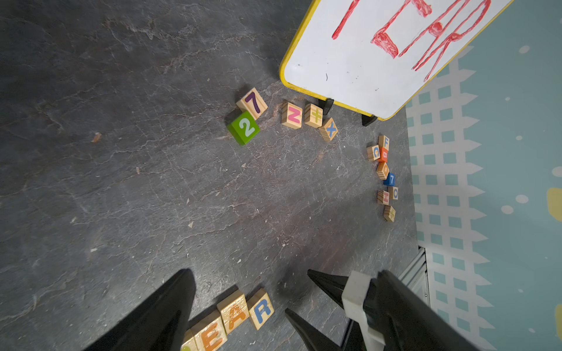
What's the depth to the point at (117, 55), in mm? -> Depth: 182 millimeters.
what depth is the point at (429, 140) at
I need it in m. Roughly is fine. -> It's roughly 0.62 meters from the lens.
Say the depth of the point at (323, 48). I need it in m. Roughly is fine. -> Depth: 0.25 meters.
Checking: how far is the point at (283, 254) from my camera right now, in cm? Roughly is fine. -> I'd say 29 centimeters.
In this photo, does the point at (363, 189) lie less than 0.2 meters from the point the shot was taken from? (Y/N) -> N
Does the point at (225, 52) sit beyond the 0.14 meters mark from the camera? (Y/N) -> Y
